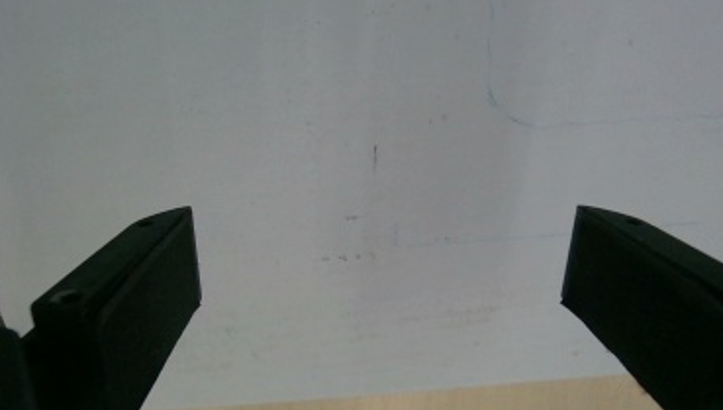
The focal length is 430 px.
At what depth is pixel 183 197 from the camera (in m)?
0.241

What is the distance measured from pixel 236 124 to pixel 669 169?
26.6 cm

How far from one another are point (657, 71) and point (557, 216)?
0.098 meters

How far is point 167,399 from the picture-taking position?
295 millimetres

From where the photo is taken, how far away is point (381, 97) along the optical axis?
0.767 ft

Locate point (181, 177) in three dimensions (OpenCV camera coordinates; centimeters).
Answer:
(-10.2, -1.6, 23.7)

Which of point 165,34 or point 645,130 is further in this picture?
point 645,130

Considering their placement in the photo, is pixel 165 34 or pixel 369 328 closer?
pixel 165 34

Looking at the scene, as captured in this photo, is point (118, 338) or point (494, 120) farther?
point (494, 120)

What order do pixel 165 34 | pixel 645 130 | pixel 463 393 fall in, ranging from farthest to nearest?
pixel 463 393 → pixel 645 130 → pixel 165 34

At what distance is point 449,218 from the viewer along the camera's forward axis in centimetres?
26.8

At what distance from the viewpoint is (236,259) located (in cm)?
26.1

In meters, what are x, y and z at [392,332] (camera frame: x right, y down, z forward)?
(0.021, 0.088, 0.296)

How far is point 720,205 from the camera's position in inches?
11.38

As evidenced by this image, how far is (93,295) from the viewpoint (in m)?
0.062

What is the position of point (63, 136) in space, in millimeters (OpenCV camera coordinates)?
(-160, -37, 220)

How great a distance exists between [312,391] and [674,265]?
0.924ft

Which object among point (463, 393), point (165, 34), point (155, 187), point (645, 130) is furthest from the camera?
point (463, 393)

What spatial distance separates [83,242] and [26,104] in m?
0.081

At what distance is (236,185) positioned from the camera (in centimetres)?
24.3

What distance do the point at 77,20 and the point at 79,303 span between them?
0.663 feet

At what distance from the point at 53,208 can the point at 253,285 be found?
0.123m

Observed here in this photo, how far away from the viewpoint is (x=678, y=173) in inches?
10.87
